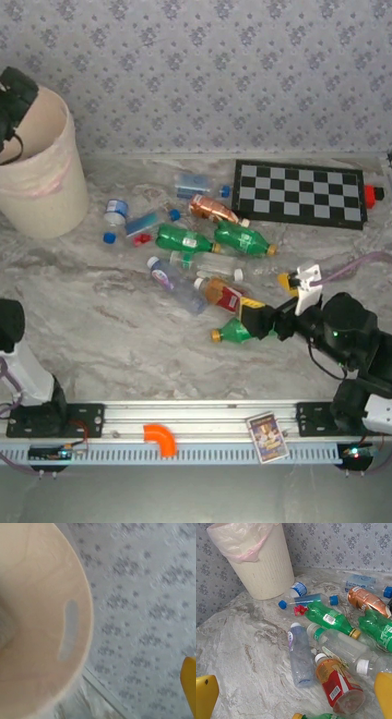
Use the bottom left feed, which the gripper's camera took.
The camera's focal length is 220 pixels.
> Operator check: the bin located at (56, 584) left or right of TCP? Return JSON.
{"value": "left"}
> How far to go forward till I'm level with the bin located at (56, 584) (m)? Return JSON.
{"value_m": 0.232}
